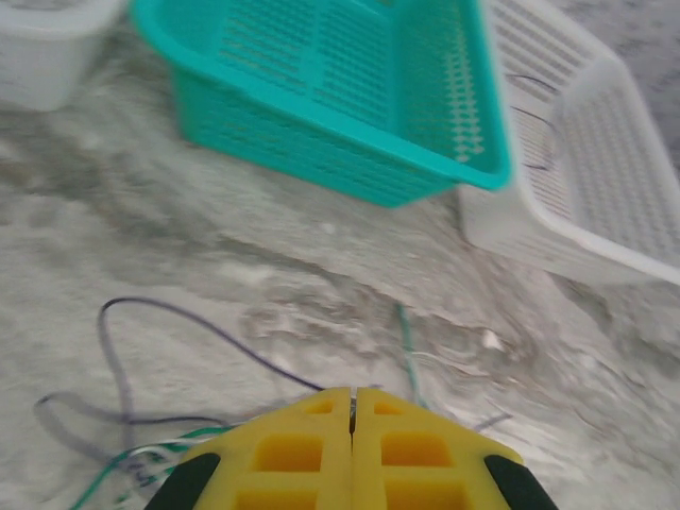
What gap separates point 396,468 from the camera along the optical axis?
61 millimetres

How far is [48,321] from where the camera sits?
8.83 inches

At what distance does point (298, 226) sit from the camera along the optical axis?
32.6cm

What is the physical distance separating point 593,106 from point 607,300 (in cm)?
26.1

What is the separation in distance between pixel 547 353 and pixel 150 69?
1.410ft

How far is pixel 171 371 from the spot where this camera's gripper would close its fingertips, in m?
0.18

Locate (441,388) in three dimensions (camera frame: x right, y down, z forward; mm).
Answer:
(76, 104, 327)

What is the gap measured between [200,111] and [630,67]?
0.67m

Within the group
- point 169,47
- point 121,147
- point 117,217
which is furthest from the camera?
point 121,147

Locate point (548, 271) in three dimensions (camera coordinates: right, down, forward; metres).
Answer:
(0.213, 0.016, 0.433)

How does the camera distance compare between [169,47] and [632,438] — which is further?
[632,438]

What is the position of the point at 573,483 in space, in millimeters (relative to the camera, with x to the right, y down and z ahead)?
(193, 193, 349)

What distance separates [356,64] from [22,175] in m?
0.32

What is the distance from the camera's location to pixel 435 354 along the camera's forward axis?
1.107 feet

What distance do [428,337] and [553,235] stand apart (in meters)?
0.13

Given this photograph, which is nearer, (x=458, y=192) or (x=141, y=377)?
(x=141, y=377)

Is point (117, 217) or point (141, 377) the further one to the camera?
point (117, 217)

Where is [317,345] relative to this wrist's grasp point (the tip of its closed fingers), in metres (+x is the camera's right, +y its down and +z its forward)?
(-0.021, 0.028, 0.199)

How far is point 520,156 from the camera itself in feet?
1.05

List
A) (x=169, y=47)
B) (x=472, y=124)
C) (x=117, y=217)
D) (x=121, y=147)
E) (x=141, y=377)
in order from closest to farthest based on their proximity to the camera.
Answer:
(x=169, y=47), (x=141, y=377), (x=117, y=217), (x=121, y=147), (x=472, y=124)

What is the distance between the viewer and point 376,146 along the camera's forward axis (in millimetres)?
249

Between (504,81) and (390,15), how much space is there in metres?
0.21

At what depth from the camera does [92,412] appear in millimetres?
217

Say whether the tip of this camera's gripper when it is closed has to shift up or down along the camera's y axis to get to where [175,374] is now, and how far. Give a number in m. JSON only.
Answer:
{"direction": "down", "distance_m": 0.035}

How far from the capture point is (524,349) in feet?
1.27

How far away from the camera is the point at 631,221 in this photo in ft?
1.53

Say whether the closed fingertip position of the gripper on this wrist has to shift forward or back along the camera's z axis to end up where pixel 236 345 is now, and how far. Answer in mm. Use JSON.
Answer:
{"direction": "forward", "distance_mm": 173}
